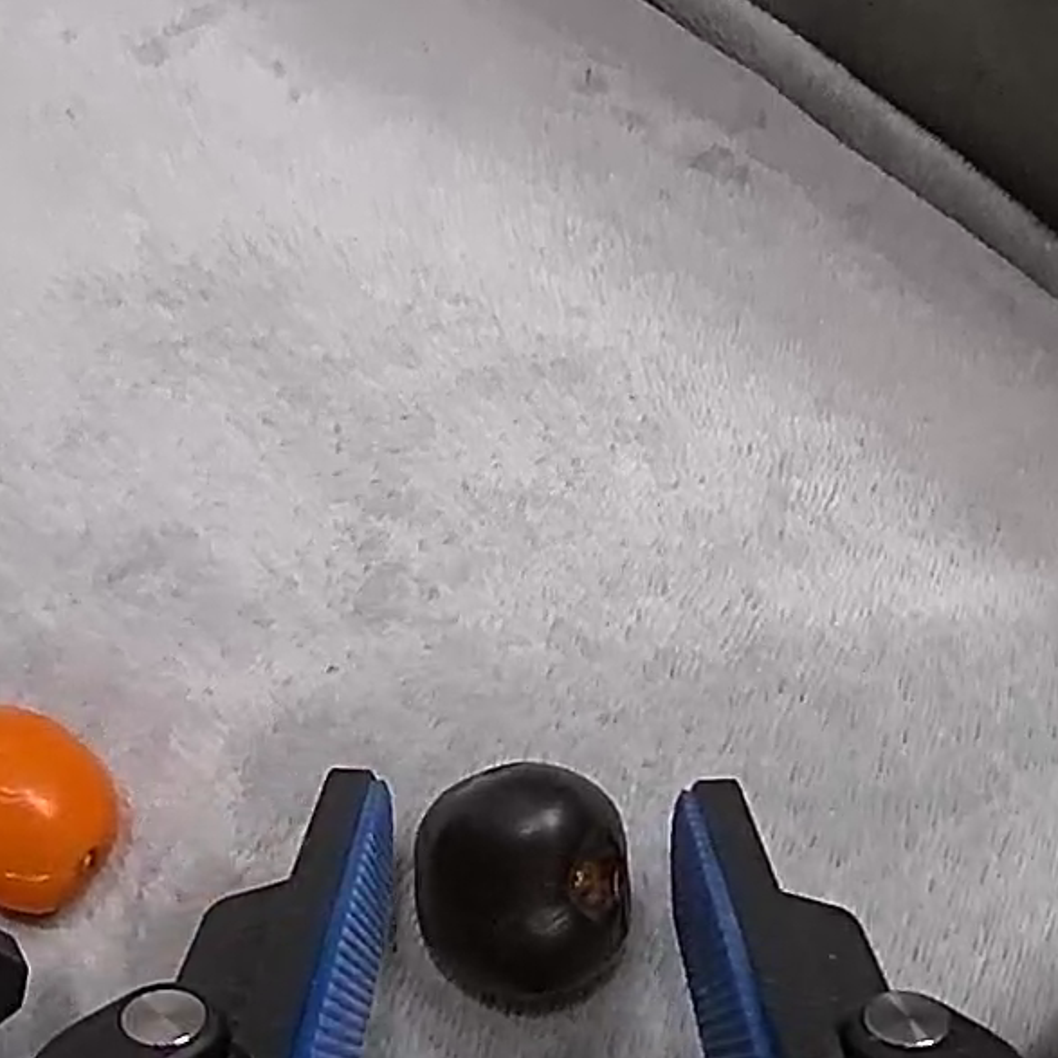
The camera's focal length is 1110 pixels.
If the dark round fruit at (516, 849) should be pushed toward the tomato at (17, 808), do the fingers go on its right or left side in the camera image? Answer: Right.
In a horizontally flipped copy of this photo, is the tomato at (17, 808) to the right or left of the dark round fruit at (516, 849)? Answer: Right.
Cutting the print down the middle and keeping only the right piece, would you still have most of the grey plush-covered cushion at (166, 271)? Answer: No.
